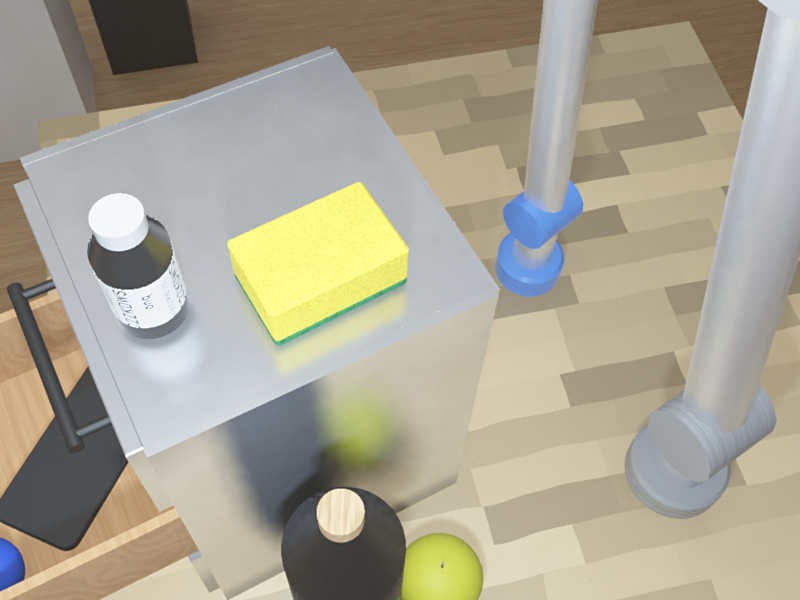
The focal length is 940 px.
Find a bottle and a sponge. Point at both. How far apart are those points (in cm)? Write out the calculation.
Bottle: at (136, 268), depth ≈ 53.6 cm
Sponge: at (319, 262), depth ≈ 58.2 cm
Offset in the image plane ≈ 10.0 cm
Depth offset = 58.2 - 53.6 = 4.6 cm
Total distance = √(offset in the image plane² + depth offset²) = √(10.0² + 4.6²) = 11.0 cm
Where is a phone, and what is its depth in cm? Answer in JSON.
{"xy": [63, 480], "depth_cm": 78.2}
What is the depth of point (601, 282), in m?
1.05
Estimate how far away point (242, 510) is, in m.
0.70
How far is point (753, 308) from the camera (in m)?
0.67
